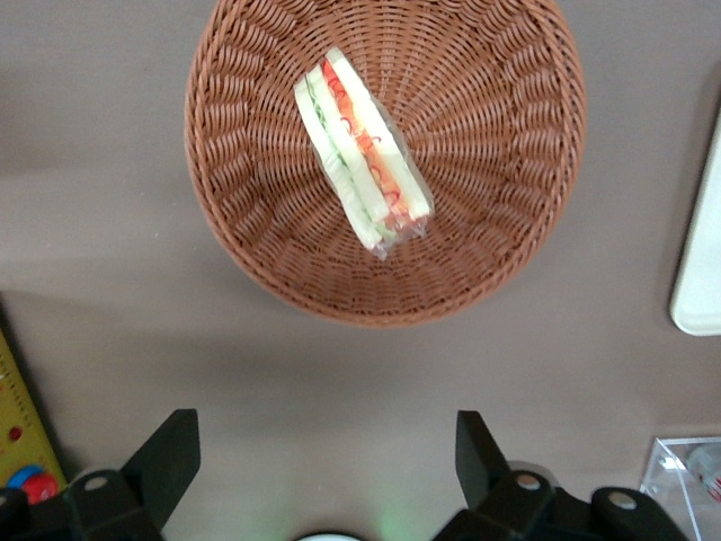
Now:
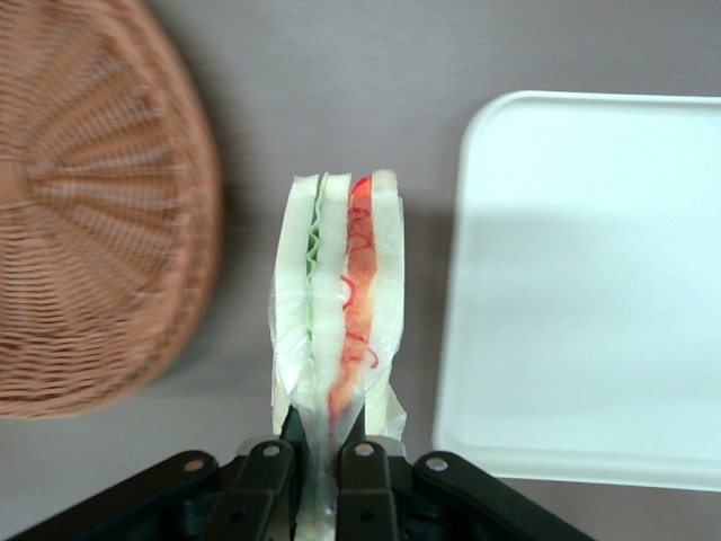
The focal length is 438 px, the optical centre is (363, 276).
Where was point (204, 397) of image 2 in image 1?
[496, 301]
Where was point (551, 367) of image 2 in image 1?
out of view
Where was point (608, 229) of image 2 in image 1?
out of view
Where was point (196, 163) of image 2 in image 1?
[582, 117]
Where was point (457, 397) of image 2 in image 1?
[690, 278]
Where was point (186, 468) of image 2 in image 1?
on the gripper
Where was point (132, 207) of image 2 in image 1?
[477, 158]
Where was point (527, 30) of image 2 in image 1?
out of view
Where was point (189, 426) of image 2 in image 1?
[481, 326]
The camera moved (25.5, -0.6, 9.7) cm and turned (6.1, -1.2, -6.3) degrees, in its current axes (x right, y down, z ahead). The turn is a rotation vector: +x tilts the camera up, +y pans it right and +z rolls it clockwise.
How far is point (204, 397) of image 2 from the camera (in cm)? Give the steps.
Match in image 1: (496, 301)
Lens distortion: small
With the camera's turn undone = (496, 301) rotated by (-6.1, 1.2, 6.3) degrees = (502, 364)
Parallax in x = 502 - 204 = 298 px
Pixels from centre = 502 - 363 = 139 px
Depth = (focal length × move right - pixels from centre × move ahead) / parallax = (438 × 25.5 - 139 × 9.7) / 298 = (11169 - 1348.3) / 298 = 9820.7 / 298 = 33.0 cm
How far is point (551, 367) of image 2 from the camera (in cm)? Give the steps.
Match in image 1: out of view, so can't triangulate
Estimated depth ≈ 30.6 cm
